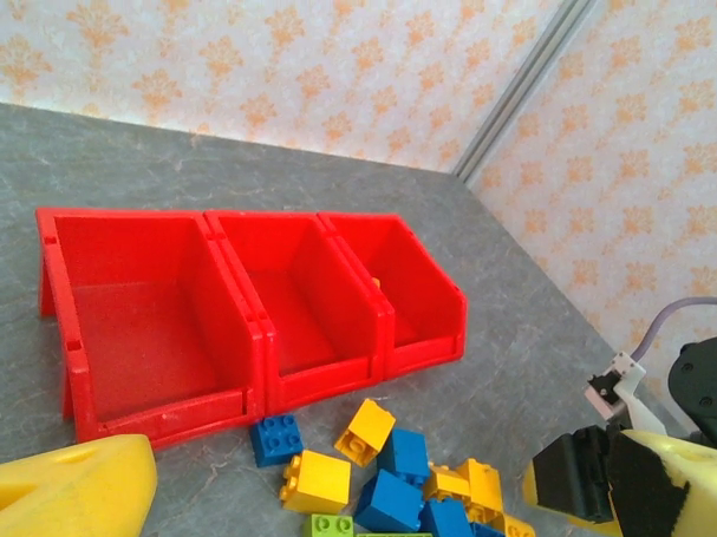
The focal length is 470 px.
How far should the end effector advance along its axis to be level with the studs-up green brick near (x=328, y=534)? 14.2 centimetres
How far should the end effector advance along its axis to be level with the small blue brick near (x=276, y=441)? 19.2 centimetres
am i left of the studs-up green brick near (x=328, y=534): No
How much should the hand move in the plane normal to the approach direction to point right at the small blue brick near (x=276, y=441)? Left 7.6 centimetres, down 18.6 centimetres
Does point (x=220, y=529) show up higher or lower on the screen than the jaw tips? Lower
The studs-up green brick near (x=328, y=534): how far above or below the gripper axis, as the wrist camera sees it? Down 22.2 centimetres
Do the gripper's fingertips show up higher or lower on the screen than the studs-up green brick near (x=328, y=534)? Higher
